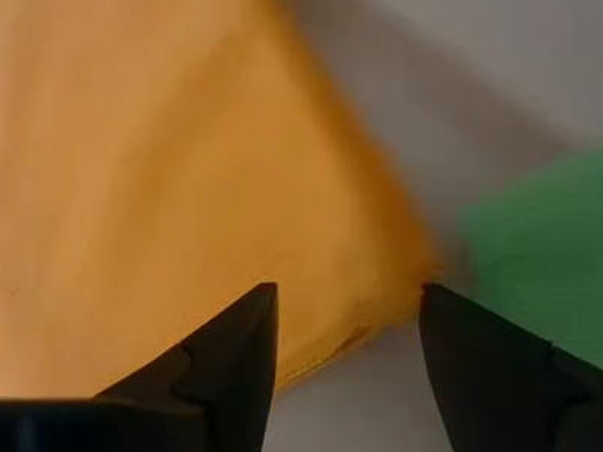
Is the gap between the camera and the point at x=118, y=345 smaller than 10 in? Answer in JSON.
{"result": true}
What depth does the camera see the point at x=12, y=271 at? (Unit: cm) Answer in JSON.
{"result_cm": 15.5}
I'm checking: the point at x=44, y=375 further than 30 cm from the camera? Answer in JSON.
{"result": false}
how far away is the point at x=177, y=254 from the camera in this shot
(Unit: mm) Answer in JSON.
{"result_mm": 136}
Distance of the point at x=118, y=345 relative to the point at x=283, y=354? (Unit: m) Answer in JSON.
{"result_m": 0.051}
